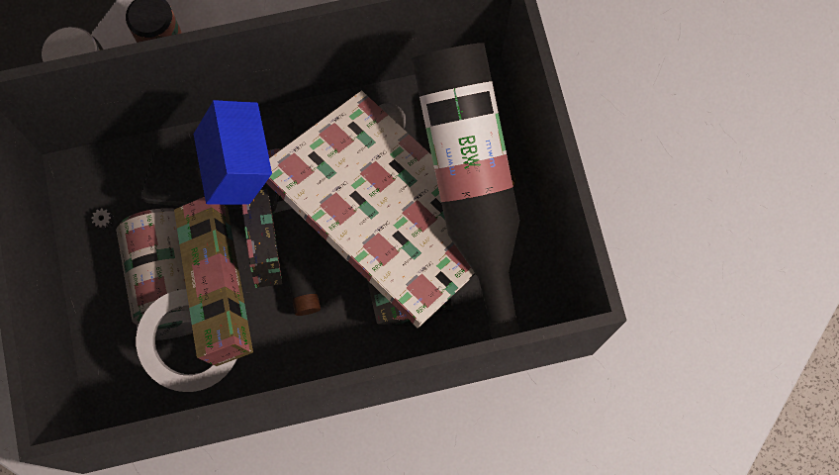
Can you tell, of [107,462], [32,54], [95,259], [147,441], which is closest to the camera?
[147,441]

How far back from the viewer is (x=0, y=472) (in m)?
2.161

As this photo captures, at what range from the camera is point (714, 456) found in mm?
1317

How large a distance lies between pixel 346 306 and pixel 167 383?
232mm

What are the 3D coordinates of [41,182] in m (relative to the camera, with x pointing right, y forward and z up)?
(-0.448, 1.362, 0.065)

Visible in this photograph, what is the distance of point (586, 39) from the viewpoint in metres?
1.446

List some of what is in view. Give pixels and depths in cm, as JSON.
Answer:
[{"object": "jar", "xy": [153, 267], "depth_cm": 127.6}]

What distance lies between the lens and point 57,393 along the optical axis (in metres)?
1.232

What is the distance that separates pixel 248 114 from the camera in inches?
46.71

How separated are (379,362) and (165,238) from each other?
28.2 centimetres

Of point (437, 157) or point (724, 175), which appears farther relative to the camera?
point (724, 175)

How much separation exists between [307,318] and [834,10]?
0.769 meters

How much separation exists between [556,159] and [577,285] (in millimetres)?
146

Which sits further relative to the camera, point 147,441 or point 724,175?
point 724,175

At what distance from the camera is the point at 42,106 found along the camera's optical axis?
49.92 inches

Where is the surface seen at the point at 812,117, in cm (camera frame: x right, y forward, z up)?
(48.6, 142.2, 14.9)

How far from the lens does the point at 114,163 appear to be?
139.6 centimetres

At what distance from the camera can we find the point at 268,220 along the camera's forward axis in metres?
1.216
